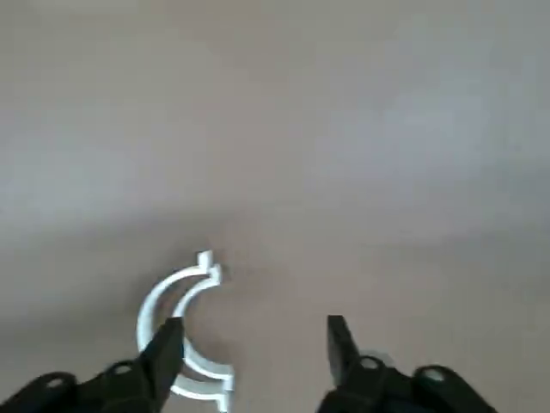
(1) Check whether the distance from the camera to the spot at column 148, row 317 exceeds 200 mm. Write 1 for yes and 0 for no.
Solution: 1
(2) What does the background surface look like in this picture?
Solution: It is a plain, smooth, greyish-beige surface with soft patches of light and shadow.
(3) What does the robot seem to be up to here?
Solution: It may be getting ready to pick something up, though a single photo doesn't make the task certain.
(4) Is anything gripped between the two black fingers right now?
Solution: No, the fingers are apart and nothing is gripped between them.
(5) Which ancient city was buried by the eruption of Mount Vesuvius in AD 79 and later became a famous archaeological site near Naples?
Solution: That city was Pompeii.
